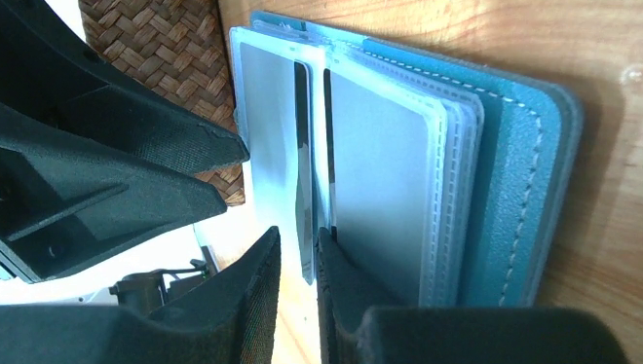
depth of point column 517, row 183
Use cm. Format: JSON -> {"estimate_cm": 6.5}
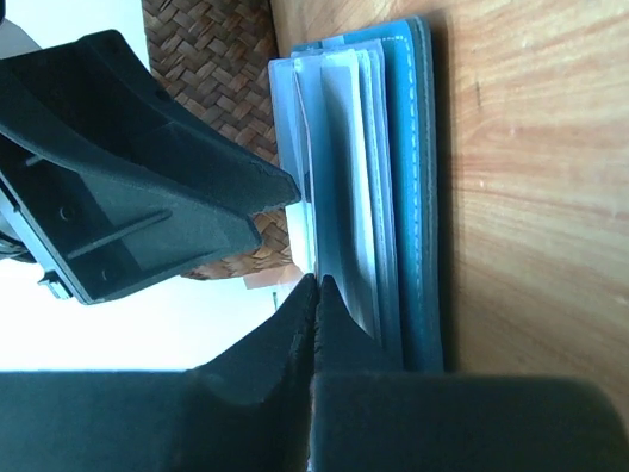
depth of point column 531, row 414
Use cm. Format: JSON -> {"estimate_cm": 3.2}
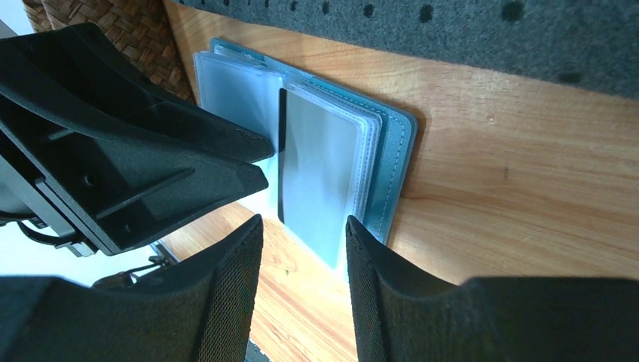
depth of point column 568, row 267
Use cm. Format: JSON -> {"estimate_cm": 9.8}
